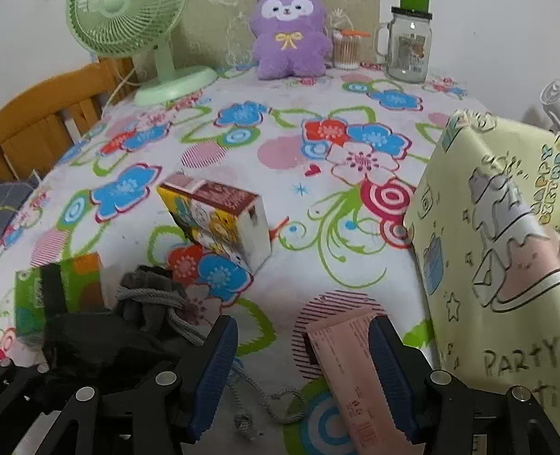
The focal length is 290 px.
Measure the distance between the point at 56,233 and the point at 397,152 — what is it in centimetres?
36.5

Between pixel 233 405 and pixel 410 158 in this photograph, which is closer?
pixel 233 405

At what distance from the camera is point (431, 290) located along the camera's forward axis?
0.137 m

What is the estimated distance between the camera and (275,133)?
30.5cm

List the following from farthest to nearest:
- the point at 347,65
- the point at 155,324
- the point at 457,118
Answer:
the point at 347,65
the point at 155,324
the point at 457,118

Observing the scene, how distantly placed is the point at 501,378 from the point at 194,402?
0.097 meters

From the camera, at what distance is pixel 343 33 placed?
427 mm

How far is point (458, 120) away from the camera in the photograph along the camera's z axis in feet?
0.355

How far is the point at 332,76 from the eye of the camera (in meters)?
0.450

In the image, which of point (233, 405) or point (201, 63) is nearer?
point (233, 405)

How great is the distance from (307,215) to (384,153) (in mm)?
116

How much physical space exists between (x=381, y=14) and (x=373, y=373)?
2.064ft

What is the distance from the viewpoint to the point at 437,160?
0.425ft

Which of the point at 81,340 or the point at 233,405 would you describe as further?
the point at 233,405

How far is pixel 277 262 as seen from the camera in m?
0.186

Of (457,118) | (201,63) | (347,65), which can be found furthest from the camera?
(201,63)

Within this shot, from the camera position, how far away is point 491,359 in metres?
0.072

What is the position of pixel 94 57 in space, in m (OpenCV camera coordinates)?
(-0.464, -0.428, 0.508)

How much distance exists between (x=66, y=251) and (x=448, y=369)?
30.5 cm

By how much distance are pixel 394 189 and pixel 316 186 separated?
2.58 inches

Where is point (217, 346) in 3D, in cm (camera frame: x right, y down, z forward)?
(-2.2, 4.1, 9.2)

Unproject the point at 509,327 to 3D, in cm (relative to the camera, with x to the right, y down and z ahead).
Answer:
(7.3, 3.1, 6.6)

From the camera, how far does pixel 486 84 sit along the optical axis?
0.500 metres
